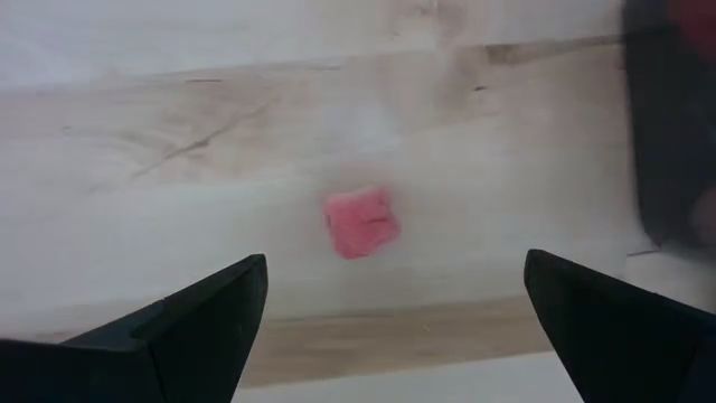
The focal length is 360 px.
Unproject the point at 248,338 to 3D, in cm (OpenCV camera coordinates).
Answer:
(-2.9, 3.4, 9.3)

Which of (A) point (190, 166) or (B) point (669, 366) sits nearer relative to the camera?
(B) point (669, 366)

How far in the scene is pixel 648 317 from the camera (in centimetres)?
6.6

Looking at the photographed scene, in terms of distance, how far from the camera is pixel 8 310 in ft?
0.484

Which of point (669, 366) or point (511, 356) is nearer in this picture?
point (669, 366)

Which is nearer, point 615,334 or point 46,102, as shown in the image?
point 615,334

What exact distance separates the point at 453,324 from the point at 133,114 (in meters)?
0.158

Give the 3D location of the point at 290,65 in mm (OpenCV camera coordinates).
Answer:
(-29, -56, 145)

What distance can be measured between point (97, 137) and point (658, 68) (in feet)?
0.736

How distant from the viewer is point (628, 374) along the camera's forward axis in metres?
0.071

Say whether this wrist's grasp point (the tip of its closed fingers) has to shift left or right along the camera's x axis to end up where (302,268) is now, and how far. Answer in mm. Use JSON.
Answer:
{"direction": "left", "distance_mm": 35}

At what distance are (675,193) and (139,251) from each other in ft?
0.699

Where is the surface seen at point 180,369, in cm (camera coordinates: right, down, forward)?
(-3.3, 3.0, 6.5)

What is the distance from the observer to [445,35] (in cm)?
14.6

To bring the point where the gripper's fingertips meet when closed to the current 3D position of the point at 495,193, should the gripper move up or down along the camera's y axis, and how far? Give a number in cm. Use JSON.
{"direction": "up", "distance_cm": 2.4}

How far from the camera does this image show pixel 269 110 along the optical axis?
146 millimetres

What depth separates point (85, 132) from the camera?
5.66 inches

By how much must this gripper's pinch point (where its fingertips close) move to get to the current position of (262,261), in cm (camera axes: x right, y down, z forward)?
(-3.8, -0.3, -0.6)

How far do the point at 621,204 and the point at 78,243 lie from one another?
0.750 feet

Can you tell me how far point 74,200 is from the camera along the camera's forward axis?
0.477ft

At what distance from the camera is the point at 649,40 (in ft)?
0.473

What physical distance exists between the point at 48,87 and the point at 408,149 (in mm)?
146

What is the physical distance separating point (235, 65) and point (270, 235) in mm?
70

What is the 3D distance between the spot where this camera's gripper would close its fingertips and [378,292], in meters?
0.047

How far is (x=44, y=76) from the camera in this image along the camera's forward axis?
142 mm
